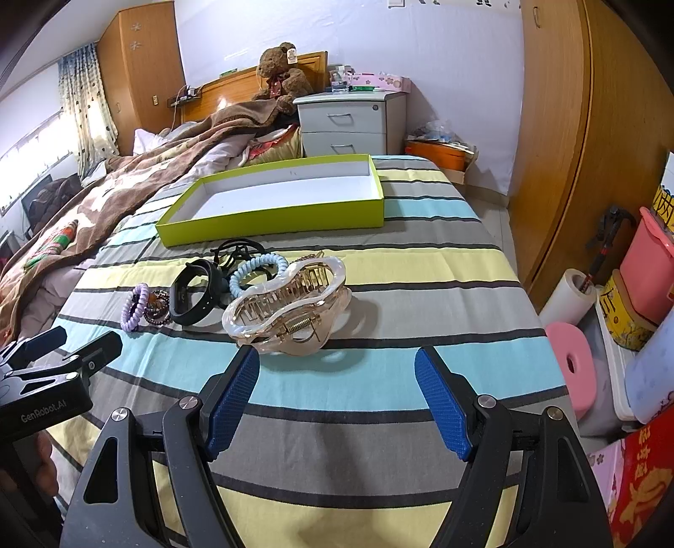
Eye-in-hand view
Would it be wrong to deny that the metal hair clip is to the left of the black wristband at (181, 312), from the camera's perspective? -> No.
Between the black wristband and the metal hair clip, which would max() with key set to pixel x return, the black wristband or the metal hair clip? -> The metal hair clip.
